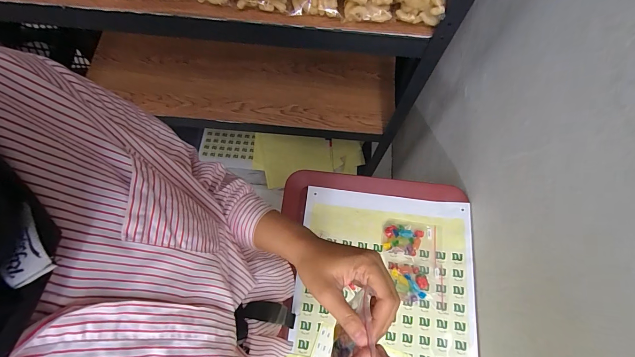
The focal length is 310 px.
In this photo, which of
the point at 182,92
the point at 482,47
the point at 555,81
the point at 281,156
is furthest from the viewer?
the point at 281,156

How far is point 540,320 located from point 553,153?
0.715 ft

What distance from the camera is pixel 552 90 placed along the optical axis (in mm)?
432

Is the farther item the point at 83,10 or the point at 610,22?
the point at 83,10

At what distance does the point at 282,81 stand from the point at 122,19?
0.47 metres

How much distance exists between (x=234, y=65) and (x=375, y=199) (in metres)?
0.63

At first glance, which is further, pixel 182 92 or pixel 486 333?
pixel 182 92

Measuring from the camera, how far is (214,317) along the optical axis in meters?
0.25

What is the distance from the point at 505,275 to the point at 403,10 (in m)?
0.46

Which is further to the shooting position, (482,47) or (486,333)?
(482,47)

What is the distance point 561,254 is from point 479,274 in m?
0.18

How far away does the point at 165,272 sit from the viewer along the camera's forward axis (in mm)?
228

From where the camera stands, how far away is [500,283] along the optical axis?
49.7 centimetres

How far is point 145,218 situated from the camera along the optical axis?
22.4 cm

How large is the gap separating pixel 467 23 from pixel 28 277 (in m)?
0.88

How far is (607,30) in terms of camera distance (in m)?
0.36

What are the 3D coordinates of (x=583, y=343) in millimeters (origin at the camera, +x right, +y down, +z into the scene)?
(289, 179, 342)

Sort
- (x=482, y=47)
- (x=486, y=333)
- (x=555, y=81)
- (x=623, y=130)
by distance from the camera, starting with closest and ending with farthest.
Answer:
(x=623, y=130) < (x=555, y=81) < (x=486, y=333) < (x=482, y=47)

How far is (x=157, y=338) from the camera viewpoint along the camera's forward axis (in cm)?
21.0

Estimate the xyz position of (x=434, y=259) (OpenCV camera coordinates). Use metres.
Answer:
(0.226, 0.157, 0.605)

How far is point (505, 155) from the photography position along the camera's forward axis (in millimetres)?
535

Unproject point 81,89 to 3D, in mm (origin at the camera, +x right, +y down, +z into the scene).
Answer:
(-184, -69, 244)

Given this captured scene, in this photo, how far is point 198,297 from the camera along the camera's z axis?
24.5 cm
